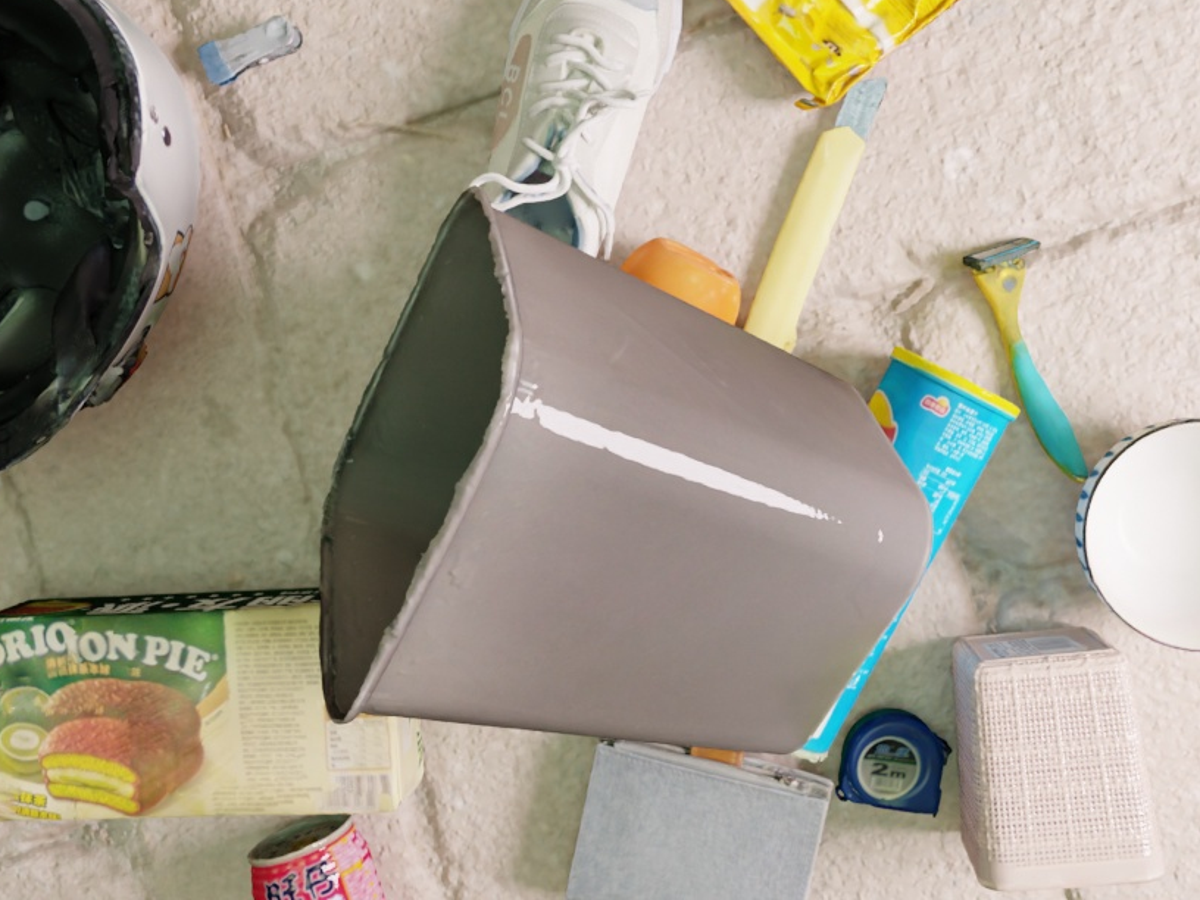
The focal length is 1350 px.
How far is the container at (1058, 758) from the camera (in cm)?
69.4
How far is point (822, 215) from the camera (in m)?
0.715
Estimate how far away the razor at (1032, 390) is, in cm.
71.2
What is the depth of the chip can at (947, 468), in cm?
70.5
